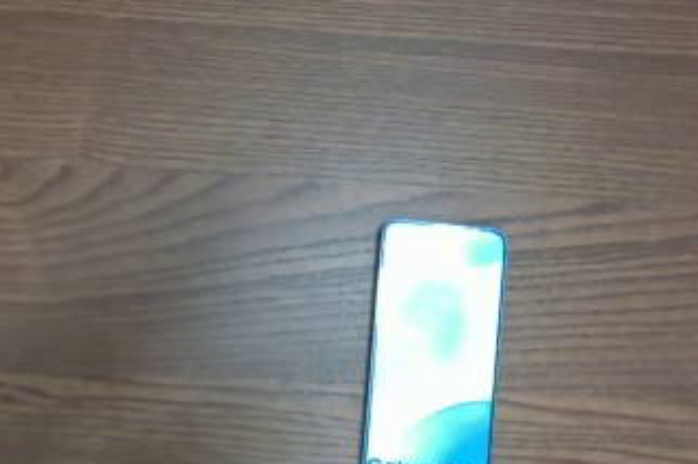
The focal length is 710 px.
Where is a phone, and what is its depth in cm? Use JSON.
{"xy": [438, 272], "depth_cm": 41.3}
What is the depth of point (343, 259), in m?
0.418
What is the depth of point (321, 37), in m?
0.421
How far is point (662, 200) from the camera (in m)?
0.434
